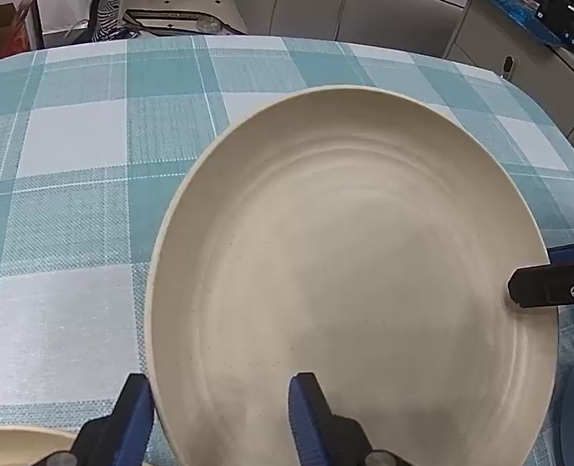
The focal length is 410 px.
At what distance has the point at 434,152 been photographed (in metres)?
0.193

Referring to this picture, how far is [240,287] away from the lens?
0.155 meters

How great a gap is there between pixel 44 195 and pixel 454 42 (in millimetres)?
1010

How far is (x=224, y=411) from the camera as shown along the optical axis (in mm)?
134

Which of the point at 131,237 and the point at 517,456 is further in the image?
the point at 131,237

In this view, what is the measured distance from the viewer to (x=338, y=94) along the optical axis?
0.563ft

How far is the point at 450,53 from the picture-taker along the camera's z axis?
0.926 meters

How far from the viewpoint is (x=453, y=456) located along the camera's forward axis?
15.5 centimetres

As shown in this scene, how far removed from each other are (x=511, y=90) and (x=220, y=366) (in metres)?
0.525

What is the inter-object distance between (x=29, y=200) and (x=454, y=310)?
0.809 ft

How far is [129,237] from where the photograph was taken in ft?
0.719

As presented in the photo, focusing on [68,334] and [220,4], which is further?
[220,4]

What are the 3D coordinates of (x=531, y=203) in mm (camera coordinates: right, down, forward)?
(225, -32, 329)

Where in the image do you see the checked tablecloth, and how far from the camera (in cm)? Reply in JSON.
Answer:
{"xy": [12, 235], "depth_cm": 20.2}

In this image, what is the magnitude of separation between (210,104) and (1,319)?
0.698 ft

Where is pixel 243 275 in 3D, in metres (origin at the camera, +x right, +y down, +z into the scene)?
(-0.017, 0.016, 0.156)

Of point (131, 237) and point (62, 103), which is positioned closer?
point (131, 237)

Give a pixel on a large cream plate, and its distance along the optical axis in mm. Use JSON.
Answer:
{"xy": [361, 315], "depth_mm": 167}

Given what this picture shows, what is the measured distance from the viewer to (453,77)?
434 mm
